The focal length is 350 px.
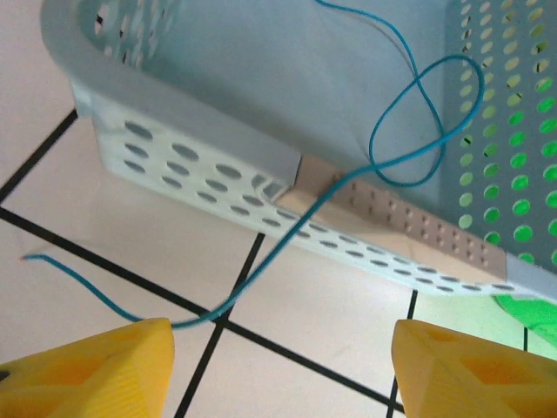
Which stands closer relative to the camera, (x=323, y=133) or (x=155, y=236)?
(x=155, y=236)

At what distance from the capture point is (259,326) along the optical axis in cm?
15.7

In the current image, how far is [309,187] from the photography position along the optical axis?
0.289 feet

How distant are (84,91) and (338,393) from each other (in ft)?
0.529

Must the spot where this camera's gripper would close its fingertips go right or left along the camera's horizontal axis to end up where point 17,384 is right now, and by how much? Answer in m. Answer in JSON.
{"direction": "left", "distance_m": 0.047}

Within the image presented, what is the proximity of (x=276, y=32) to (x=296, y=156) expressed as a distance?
0.151 meters

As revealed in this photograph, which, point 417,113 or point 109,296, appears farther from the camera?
point 417,113

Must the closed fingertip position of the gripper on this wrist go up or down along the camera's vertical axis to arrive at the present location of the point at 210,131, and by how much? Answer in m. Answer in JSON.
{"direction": "up", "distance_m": 0.053}

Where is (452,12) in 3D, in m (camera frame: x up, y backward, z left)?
(0.165, -0.284, -0.147)

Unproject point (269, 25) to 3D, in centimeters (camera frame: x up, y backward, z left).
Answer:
(11.1, -20.5, 0.5)

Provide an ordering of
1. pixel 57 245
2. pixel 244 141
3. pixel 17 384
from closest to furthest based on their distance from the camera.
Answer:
pixel 17 384
pixel 244 141
pixel 57 245

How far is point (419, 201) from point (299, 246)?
0.092 m

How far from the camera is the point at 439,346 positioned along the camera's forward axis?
0.074 meters

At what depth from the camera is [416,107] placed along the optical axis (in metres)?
0.240

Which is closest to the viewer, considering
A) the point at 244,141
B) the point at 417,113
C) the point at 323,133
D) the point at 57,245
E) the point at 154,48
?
the point at 244,141

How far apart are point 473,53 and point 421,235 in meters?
0.221

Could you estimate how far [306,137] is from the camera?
0.634ft

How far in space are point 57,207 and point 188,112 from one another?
0.090 metres

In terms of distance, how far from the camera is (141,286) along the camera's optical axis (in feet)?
0.463

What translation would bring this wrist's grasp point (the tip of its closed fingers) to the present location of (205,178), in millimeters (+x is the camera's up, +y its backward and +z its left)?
(45, -24, 26)

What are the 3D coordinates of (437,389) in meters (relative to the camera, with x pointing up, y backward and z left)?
(-0.037, -0.070, -0.033)

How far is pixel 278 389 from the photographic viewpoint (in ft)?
0.501

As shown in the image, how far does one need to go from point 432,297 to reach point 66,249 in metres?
0.193

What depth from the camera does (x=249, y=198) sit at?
0.407 feet

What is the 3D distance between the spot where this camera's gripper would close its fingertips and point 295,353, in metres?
0.075

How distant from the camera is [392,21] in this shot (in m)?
0.257

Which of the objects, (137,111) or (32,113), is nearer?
(137,111)
